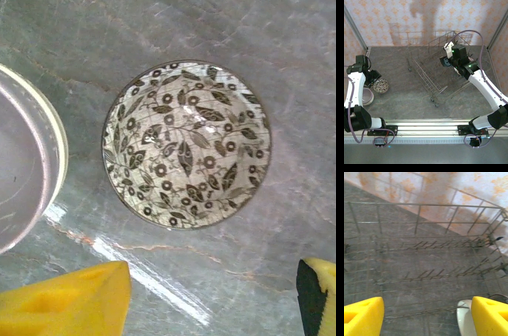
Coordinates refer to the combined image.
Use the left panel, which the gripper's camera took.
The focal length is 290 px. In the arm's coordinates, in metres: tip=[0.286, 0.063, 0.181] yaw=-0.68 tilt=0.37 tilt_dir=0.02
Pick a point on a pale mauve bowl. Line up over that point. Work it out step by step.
Pale mauve bowl: at (6, 188)
Spot straight below the gripper: (161, 171)
Offset right in the picture ~ -0.104 m
Offset up in the picture ~ 0.002 m
Picture right, in the arm's axes = (cos(yaw), sin(yaw)) = (cos(-0.68), sin(-0.68)) = (0.778, -0.629)
Picture up, in the arm's axes = (-sin(yaw), cos(yaw)) = (0.629, 0.778)
Move = offset right * picture right + offset up * picture up = -0.104 * (0.778, -0.629) + 0.002 * (0.629, 0.778) = (-0.080, 0.067) m
Goal = tip + move = (0.286, 0.063) + (-0.080, 0.067) = (0.206, 0.130) m
Length of the move = sqrt((-0.080)**2 + 0.067**2) = 0.104 m
Lined up before moving (within 0.02 m)? 0.104 >= 0.02, so no
